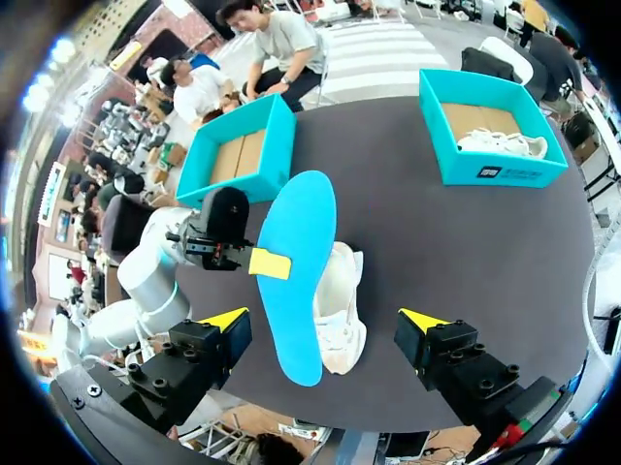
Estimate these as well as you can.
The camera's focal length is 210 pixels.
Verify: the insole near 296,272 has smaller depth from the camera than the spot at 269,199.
Yes.
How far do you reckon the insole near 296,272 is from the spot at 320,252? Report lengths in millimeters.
32
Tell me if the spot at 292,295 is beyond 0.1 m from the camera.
Yes.
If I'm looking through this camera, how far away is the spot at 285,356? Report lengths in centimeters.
21.3
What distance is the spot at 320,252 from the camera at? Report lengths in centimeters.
19.1
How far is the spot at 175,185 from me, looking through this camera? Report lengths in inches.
83.0
